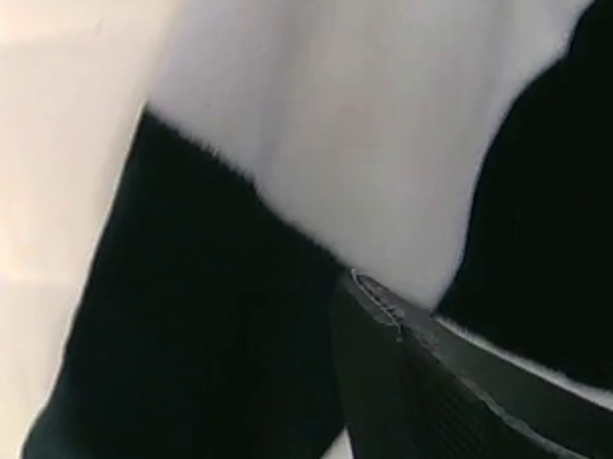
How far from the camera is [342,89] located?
18.2 centimetres

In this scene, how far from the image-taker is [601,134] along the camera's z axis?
0.635 ft

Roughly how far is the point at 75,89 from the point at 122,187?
3.5cm

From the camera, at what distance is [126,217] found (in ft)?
0.563

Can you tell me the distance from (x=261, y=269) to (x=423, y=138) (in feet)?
0.156

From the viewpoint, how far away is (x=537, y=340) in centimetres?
19.3

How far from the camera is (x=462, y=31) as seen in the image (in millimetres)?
189

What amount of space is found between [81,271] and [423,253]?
8.3 cm

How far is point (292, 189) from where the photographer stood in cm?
18.0

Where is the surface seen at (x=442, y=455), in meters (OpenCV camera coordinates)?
(0.015, 0.025, 0.094)

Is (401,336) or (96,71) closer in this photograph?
(401,336)

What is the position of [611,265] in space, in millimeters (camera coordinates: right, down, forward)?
(68, 8, 193)

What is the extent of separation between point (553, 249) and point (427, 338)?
0.300 ft

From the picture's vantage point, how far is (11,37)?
0.189 meters

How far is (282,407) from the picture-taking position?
7.31 inches

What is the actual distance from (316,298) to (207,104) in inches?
1.99

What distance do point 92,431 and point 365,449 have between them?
75 millimetres

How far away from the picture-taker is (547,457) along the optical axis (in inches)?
2.79

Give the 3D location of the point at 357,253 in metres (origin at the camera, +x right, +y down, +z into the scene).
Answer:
(0.011, 0.005, 0.184)

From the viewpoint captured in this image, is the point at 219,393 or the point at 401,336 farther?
the point at 219,393

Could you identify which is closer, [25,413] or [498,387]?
[498,387]
